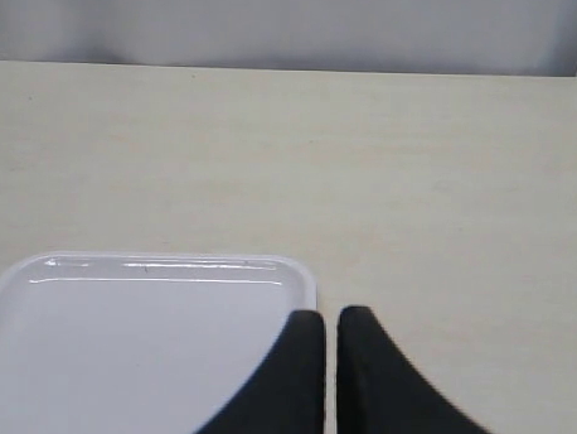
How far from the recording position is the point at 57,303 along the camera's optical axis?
16.03 inches

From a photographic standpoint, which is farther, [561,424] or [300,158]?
[300,158]

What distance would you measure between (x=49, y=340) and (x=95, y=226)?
0.105m

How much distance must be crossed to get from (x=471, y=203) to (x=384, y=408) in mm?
432

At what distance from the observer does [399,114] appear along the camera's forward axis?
62.0cm

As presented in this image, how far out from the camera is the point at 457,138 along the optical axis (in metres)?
0.577

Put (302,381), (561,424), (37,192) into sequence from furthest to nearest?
(37,192) > (561,424) > (302,381)

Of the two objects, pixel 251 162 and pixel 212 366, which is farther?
pixel 251 162

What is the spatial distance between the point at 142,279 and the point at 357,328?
1.102ft

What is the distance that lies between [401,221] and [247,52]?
34.0cm

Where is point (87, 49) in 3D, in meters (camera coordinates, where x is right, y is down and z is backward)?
(-0.231, -0.192, -0.725)

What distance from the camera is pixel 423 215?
0.475 meters

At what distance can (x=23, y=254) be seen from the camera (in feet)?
1.439

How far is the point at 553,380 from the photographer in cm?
34.8

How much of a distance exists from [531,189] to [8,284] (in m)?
0.396

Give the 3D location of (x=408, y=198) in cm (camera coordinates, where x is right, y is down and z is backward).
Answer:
(9.7, -1.5, -49.5)

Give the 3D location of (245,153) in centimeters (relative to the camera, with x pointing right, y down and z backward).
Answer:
(-3.9, -5.7, -55.3)

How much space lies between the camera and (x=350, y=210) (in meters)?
0.482

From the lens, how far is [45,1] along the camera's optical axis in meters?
0.691

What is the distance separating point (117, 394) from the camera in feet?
1.157

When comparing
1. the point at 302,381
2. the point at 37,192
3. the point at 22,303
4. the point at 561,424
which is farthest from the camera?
the point at 37,192

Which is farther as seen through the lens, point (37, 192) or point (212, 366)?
point (37, 192)

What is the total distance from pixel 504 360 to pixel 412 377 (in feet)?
0.980
